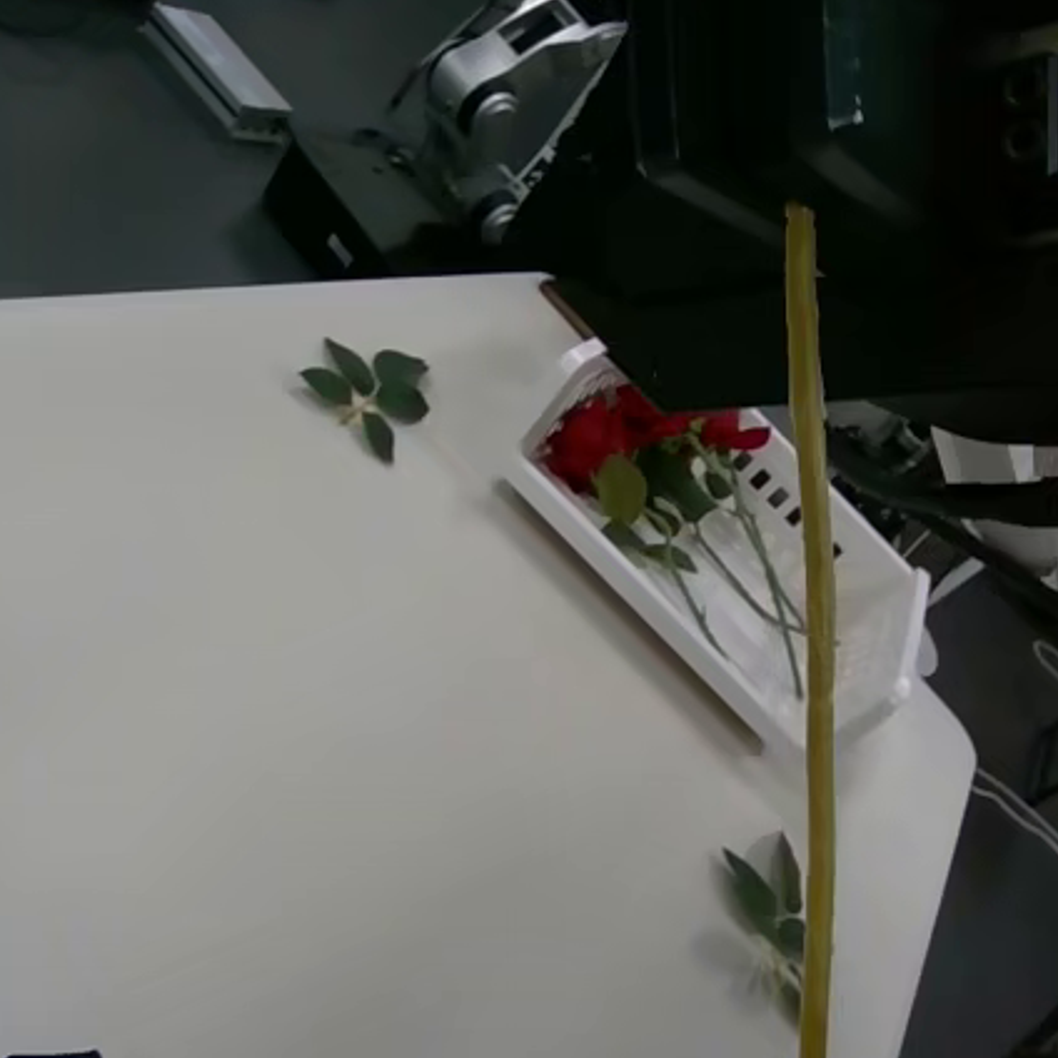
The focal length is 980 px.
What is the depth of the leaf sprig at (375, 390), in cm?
73.3
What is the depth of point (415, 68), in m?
3.52
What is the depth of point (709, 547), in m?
0.93
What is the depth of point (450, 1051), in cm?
46.1
